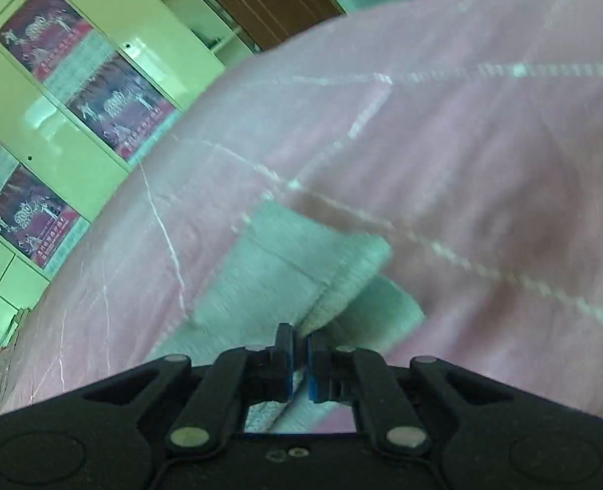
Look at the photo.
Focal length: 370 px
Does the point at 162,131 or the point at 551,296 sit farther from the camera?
point at 162,131
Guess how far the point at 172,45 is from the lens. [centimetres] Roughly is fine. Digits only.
159
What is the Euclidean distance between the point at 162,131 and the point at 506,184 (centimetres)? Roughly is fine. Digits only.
182
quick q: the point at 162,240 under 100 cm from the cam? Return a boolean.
true
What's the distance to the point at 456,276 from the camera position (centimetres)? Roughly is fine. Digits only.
16
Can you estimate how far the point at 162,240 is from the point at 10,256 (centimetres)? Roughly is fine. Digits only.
173
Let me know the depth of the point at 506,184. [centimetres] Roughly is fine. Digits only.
17
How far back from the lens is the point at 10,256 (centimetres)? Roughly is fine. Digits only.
149
